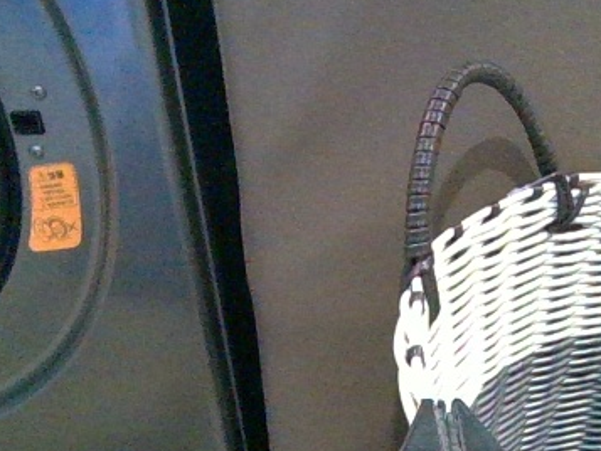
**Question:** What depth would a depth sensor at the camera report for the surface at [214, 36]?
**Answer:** 44.0 cm

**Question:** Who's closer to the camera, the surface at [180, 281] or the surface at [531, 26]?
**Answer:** The surface at [531, 26]

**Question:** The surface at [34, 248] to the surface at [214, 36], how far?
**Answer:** 19.2 cm

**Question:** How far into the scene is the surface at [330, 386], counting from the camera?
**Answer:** 52.9 cm

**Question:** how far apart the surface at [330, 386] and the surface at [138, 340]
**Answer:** 15.1 cm

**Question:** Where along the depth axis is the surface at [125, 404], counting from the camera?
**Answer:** 53.7 cm

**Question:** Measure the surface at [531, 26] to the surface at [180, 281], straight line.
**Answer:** 28.1 cm

